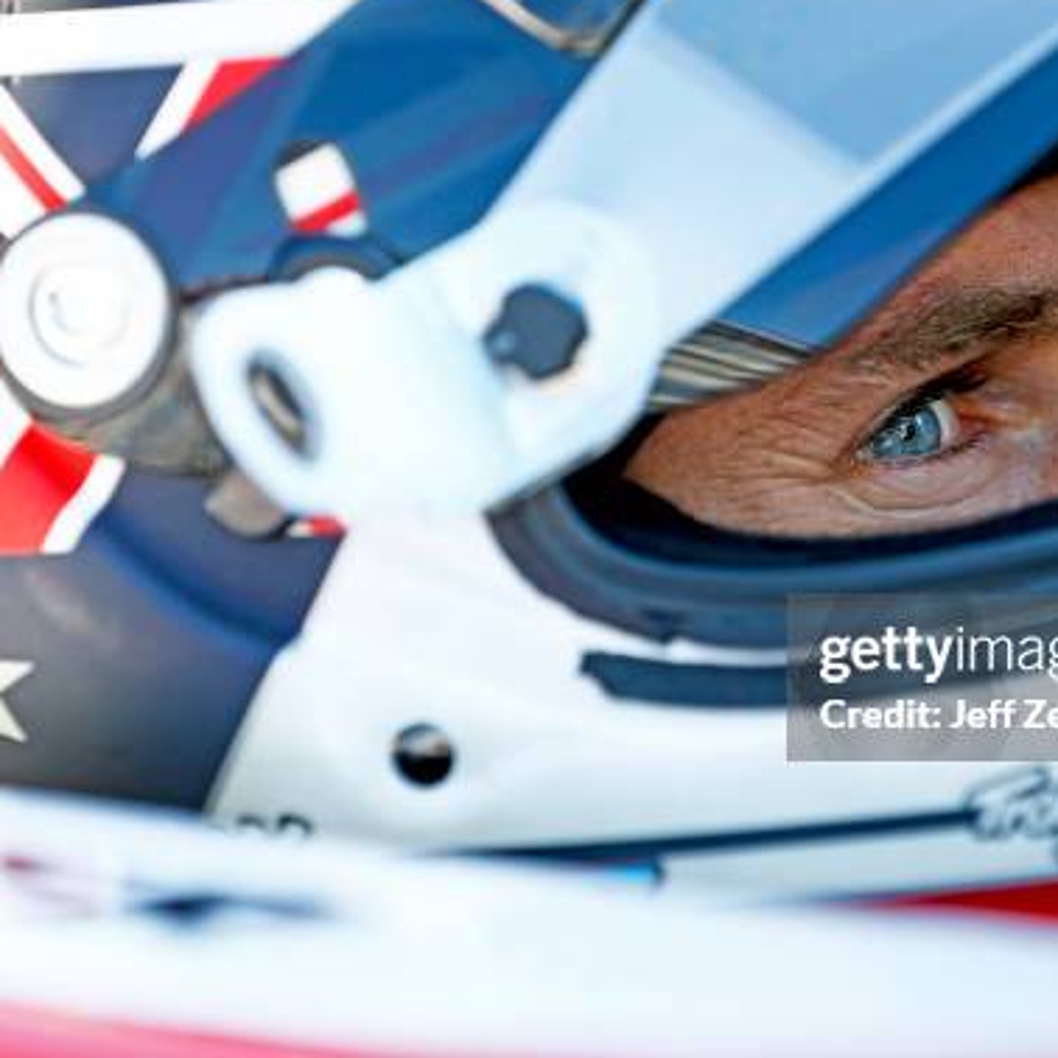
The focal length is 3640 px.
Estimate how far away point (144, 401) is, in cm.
47.6
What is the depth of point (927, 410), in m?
0.57
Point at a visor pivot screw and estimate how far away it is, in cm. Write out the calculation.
Position in the image: (535, 331)
Opposite edges: (485, 342), (583, 323)
Size in pixels = sqrt((583 - 485)**2 + (342 - 323)**2) = 100 px
Physical size ~ 1.3 cm
Depth = focal length * physical size / size in pixels = 3640 * 1.3 / 100 = 47.3 cm
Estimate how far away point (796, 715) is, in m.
0.49
